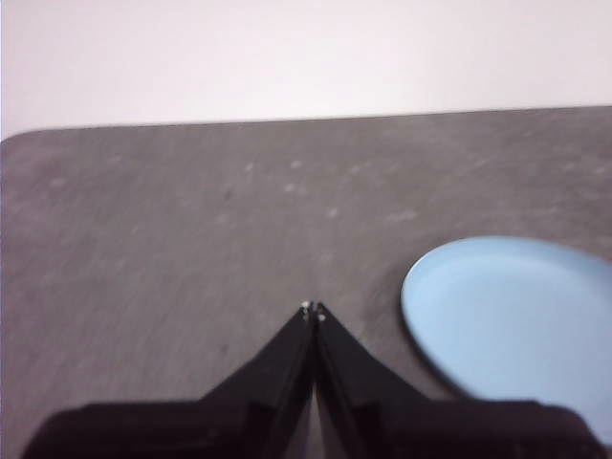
What's the range from the camera to the plate at (512,320) in inches? Roughly is fine.
13
Work out how far point (315,80) is from the camera's viewpoint. Measure in inches. Roughly is fine.
29
For the log: distance between point (588,312) and point (155,145) in inches? Roughly is fine.
23
What's the 3D distance the plate at (512,320) to point (425,378) in inches? Roughly is fine.
4
Tell which is farther away: point (495,79) or point (425,378).
point (495,79)
From the camera's point of view, is point (155,145) more than 20 inches away?
Yes.
Measured from the camera, is point (253,370) farther than point (588,312)?
No.
